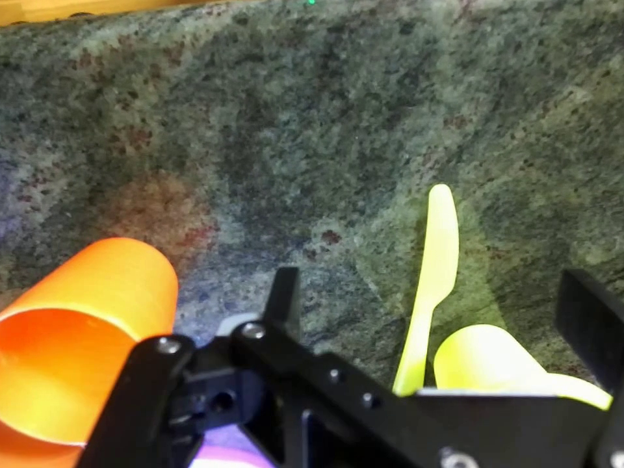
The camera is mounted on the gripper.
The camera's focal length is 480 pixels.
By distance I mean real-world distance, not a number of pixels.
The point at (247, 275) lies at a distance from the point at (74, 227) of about 4 inches.
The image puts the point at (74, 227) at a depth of 11 inches.
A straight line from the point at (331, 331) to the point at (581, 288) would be 7 inches long.
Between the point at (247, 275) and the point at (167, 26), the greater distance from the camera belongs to the point at (247, 275).
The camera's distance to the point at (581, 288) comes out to 5 inches.
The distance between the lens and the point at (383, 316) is 12 inches.
